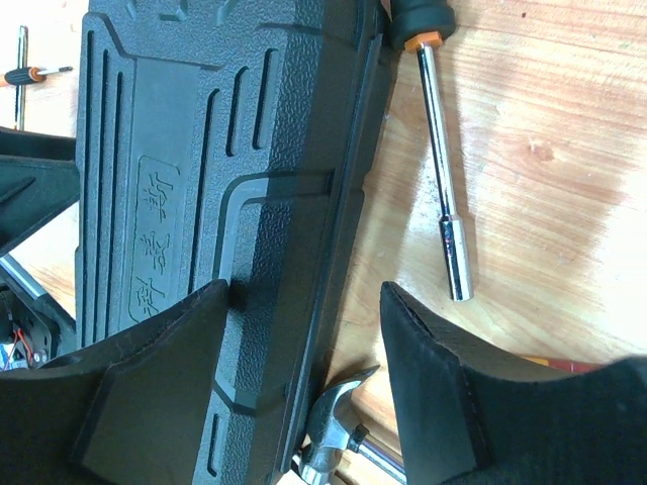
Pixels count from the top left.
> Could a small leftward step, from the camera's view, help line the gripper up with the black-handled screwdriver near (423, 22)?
no
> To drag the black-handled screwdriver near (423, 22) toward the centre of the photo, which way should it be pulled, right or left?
left
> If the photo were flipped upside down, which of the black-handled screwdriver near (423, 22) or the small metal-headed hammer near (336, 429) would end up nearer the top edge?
the small metal-headed hammer
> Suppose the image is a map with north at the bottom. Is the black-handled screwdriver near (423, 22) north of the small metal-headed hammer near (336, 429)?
no
